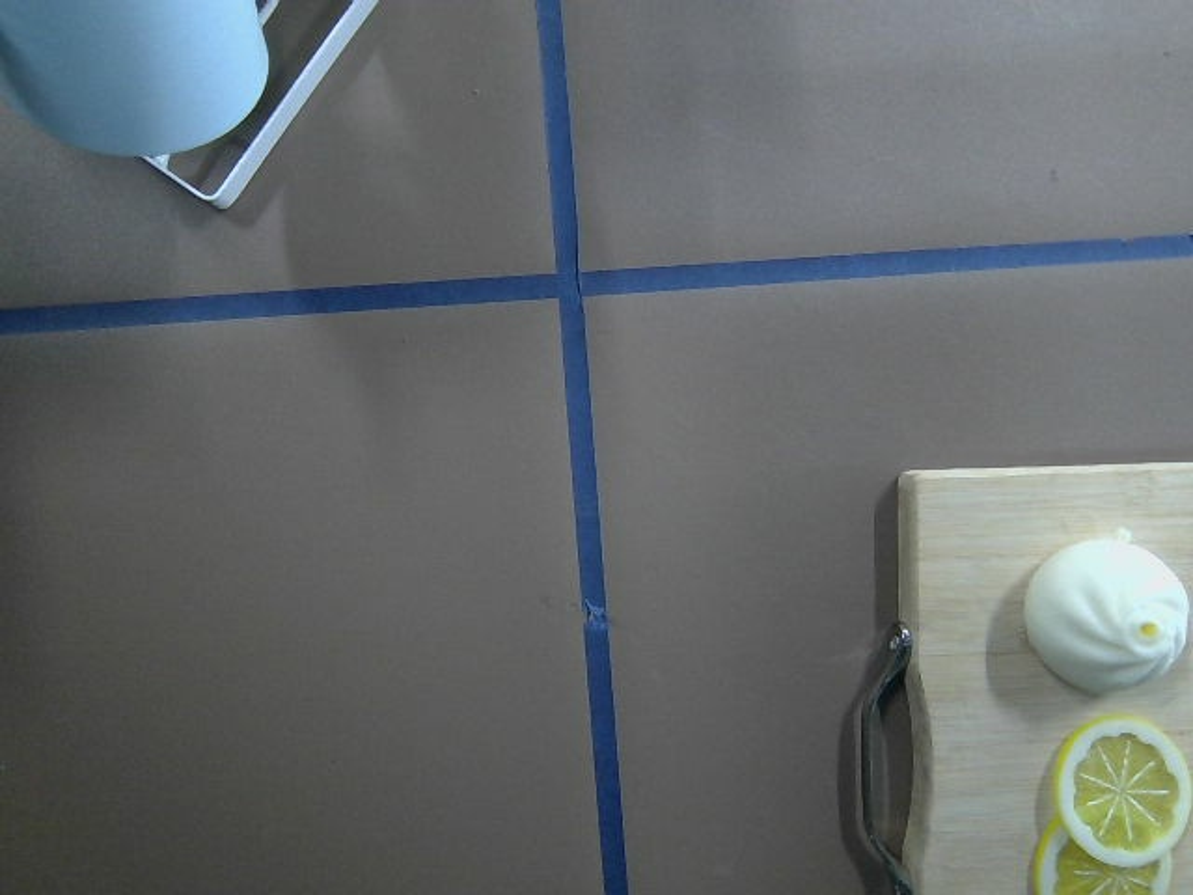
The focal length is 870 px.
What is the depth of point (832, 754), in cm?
36.1
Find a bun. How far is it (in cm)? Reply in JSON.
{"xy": [1110, 612], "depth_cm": 31.7}
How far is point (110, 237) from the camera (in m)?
0.339
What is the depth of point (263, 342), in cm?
34.4
